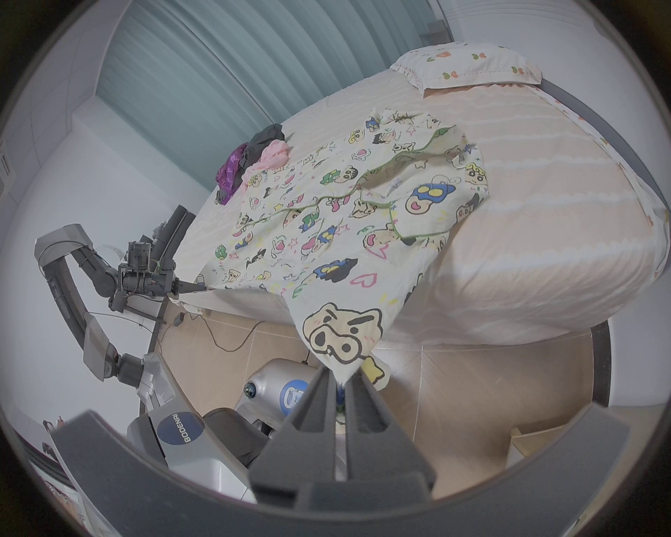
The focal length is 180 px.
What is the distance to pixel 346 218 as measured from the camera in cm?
25.5

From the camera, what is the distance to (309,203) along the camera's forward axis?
33.3cm

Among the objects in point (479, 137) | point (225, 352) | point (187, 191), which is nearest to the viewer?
point (479, 137)

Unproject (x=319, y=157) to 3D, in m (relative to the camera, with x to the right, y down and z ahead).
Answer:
(-0.040, -0.286, 0.420)

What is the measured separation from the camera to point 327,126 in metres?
0.557

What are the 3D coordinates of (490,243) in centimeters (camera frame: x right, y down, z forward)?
(17.1, -2.7, 15.9)

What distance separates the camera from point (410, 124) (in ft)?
0.966

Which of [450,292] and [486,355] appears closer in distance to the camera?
[450,292]

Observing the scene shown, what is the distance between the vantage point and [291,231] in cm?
32.2

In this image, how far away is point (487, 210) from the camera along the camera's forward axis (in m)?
0.172

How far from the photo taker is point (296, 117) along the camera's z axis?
3.373 ft

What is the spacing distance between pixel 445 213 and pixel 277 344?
81.9 cm

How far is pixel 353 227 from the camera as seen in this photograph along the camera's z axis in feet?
0.767

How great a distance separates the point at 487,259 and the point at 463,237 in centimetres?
3.8

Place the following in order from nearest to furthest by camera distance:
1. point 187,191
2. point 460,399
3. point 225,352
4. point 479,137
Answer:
point 479,137, point 460,399, point 225,352, point 187,191

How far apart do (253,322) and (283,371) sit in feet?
1.973

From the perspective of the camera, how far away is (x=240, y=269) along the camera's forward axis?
1.199 ft

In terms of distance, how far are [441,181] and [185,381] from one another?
1.811 meters

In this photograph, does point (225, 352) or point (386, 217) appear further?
point (225, 352)

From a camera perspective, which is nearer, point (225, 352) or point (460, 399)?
point (460, 399)

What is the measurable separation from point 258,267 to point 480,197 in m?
0.372

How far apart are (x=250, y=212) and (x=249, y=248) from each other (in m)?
0.161

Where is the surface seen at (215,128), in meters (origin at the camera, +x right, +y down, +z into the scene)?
(-1.309, -1.538, 1.430)
